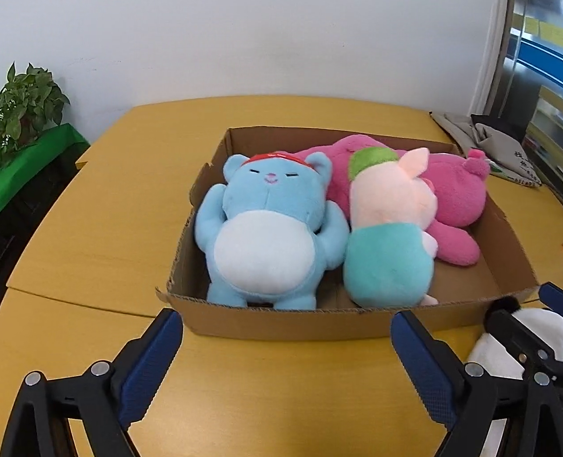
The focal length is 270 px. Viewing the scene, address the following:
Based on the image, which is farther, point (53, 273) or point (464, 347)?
point (53, 273)

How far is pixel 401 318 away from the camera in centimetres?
9.9

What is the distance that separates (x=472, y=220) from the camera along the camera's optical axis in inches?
13.50

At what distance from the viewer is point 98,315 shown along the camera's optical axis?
285 millimetres

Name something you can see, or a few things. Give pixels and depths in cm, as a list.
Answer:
- shallow cardboard box (290, 321): 23.7 cm
- blue cat (266, 234): 24.8 cm
- grey cloth bag (495, 150): 55.2 cm
- big pink bear (455, 199): 33.0 cm

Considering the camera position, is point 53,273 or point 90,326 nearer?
point 90,326

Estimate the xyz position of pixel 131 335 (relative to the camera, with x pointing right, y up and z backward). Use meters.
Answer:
(-0.178, -0.126, -0.272)

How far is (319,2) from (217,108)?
0.465 m

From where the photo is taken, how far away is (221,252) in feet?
0.842

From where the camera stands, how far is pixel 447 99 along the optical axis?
2.639 ft

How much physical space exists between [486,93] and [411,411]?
1.118 meters

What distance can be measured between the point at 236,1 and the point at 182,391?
931 millimetres

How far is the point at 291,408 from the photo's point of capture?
22.7cm

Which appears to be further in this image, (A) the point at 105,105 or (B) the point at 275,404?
(A) the point at 105,105

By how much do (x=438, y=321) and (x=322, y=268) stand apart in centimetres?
14.2

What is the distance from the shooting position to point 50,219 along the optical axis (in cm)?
41.0

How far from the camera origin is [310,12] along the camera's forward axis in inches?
25.07

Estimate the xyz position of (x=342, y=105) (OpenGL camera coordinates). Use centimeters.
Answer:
(19.1, 38.8, -79.0)
